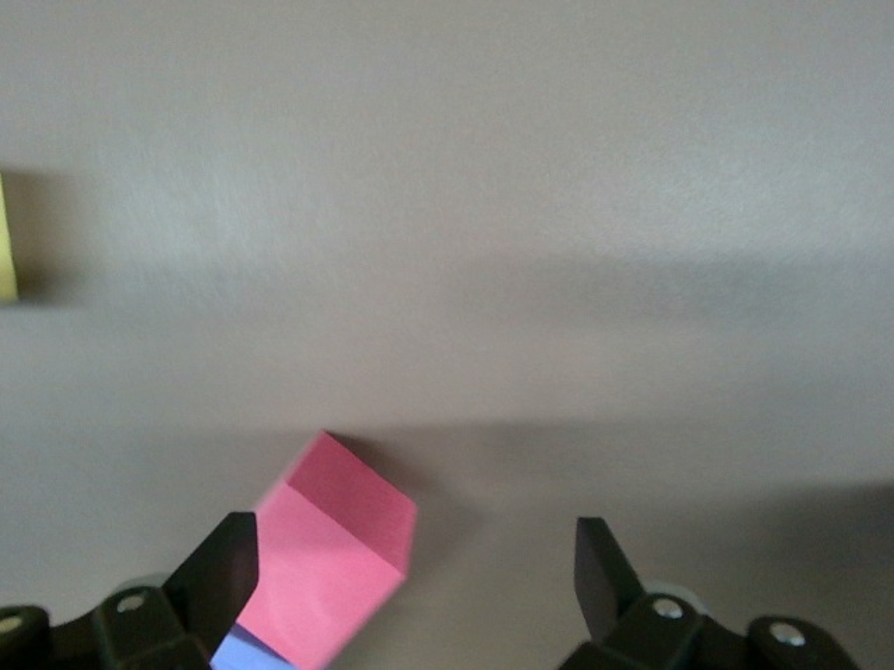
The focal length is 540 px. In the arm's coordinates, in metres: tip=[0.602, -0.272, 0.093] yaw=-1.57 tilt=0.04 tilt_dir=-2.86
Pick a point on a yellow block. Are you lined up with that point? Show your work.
Yellow block: pixel (7, 272)
Spot straight below the gripper: (428, 444)
Gap right in the picture ≈ -0.190 m
Gap up in the picture ≈ 0.085 m
Picture right, in the arm's axes = (cos(yaw), sin(yaw)) = (cos(-1.57), sin(-1.57)) = (0.001, -1.000)
Picture up, in the arm's axes = (-sin(yaw), cos(yaw)) = (1.000, 0.001)
Move = gap right · picture right + gap up · picture up = -0.190 · (0.001, -1.000) + 0.085 · (1.000, 0.001) = (0.085, 0.190) m
New position = tip + move = (0.602, -0.272) + (0.085, 0.190) = (0.687, -0.082) m
Length of the move = √(0.085² + 0.190²) = 0.208 m
Lined up (within 0.02 m)? 0.208 ≥ 0.02, so no
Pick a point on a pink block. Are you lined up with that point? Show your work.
Pink block: pixel (337, 524)
Spot straight below the gripper: (428, 444)
Gap right in the picture ≈ -0.033 m
Gap up in the picture ≈ -0.012 m
Picture right, in the arm's axes = (cos(yaw), sin(yaw)) = (cos(-1.57), sin(-1.57)) = (0.001, -1.000)
Picture up, in the arm's axes = (-sin(yaw), cos(yaw)) = (1.000, 0.001)
Move = gap right · picture right + gap up · picture up = -0.033 · (0.001, -1.000) + (-0.012) · (1.000, 0.001) = (-0.012, 0.033) m
New position = tip + move = (0.602, -0.272) + (-0.012, 0.033) = (0.590, -0.239) m
Length of the move = √((-0.012)² + 0.033²) = 0.035 m
Lined up (within 0.02 m)? 0.035 ≥ 0.02, so no
